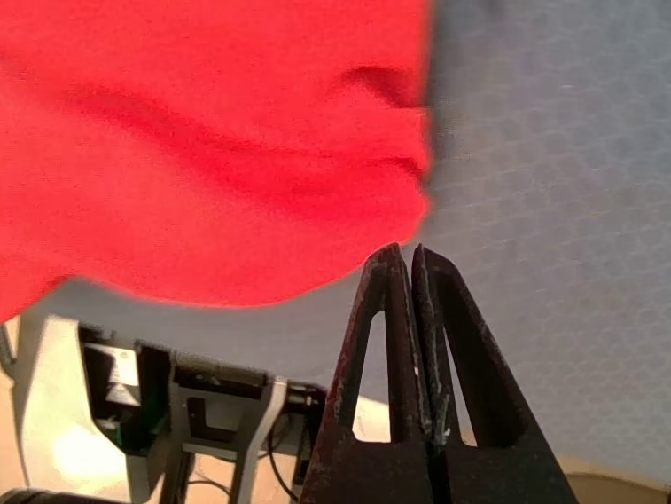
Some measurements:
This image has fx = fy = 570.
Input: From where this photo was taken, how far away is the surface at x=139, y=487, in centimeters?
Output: 81.0 centimeters.
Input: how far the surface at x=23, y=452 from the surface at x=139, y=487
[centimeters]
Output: 16.6 centimeters.
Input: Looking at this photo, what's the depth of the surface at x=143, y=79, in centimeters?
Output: 14.0 centimeters.
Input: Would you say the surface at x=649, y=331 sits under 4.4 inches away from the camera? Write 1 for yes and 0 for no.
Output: 0
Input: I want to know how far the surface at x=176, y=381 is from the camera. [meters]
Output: 0.738 meters.
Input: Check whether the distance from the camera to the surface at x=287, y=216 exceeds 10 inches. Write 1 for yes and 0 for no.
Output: 0
